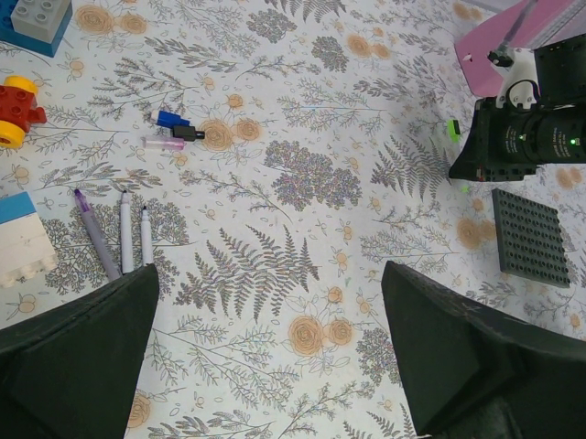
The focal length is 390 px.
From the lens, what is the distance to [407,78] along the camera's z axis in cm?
60.9

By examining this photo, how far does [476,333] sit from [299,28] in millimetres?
548

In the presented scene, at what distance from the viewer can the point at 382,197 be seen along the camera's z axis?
508 mm

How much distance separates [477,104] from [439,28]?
0.935 feet

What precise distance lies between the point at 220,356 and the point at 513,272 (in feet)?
1.398

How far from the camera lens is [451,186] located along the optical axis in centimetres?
56.9

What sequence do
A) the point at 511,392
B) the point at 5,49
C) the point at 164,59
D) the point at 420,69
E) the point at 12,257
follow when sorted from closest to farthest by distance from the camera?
the point at 511,392 → the point at 12,257 → the point at 5,49 → the point at 164,59 → the point at 420,69

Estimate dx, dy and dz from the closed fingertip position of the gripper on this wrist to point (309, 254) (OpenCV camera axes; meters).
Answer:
(0.027, 0.019, 0.288)

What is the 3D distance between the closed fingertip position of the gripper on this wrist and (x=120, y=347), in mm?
59

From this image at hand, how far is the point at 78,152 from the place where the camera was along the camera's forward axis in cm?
36.8

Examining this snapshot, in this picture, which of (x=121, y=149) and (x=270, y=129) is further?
(x=270, y=129)

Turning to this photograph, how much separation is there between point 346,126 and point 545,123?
220 mm

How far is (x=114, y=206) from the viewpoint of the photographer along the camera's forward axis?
366 mm

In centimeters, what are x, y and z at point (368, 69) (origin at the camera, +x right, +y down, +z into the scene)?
(10.9, -21.9, 57.9)

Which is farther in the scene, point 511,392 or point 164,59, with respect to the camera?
point 164,59

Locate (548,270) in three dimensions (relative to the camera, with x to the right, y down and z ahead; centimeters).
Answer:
(37.5, 7.5, 58.8)

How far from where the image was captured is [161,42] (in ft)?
1.466

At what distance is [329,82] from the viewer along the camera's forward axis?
0.536 m

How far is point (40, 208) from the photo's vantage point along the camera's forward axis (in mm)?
338

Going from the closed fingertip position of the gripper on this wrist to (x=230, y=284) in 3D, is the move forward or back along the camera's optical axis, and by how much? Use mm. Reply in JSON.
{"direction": "forward", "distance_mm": 239}

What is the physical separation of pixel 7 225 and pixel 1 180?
2.47 inches

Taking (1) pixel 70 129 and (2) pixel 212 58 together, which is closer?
(1) pixel 70 129

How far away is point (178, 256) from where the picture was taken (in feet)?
1.232

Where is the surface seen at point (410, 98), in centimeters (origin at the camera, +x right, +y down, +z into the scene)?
(17.5, -18.1, 59.5)

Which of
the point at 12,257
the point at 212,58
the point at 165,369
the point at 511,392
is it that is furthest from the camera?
the point at 212,58

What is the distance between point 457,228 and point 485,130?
140mm

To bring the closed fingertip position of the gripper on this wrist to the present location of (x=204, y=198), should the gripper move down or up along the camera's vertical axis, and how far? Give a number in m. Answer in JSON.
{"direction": "up", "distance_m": 0.042}
